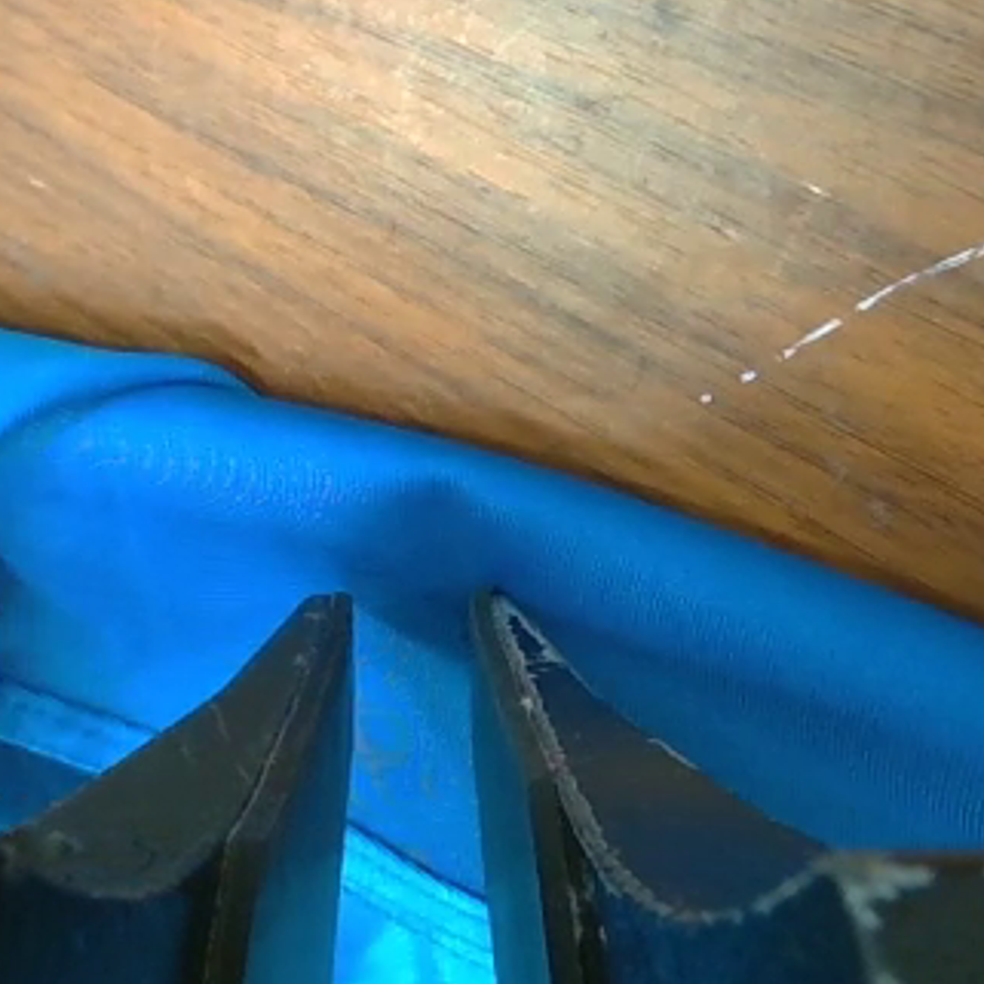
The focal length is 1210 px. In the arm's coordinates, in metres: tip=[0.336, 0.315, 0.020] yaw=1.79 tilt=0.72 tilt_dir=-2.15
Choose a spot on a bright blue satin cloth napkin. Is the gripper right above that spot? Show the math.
Bright blue satin cloth napkin: pixel (127, 516)
Going straight down, the gripper lands at: (423, 609)
Error right in the image ≈ -0.047 m
Error up in the image ≈ 0.003 m
Image right, in the arm's axes = (cos(yaw), sin(yaw)) = (cos(1.79), sin(1.79)) = (-0.217, 0.976)
Image up, in the arm's axes = (-sin(yaw), cos(yaw)) = (-0.976, -0.217)
Move = error right × image right + error up × image up = -0.047 × (-0.217, 0.976) + 0.003 × (-0.976, -0.217) = (0.007, -0.047) m
New position = tip + move = (0.336, 0.315) + (0.007, -0.047) = (0.343, 0.268) m
Distance to move = √(0.007² + (-0.047)²) = 0.048 m
Lined up (within 0.02 m)? 0.048 ≥ 0.02, so no
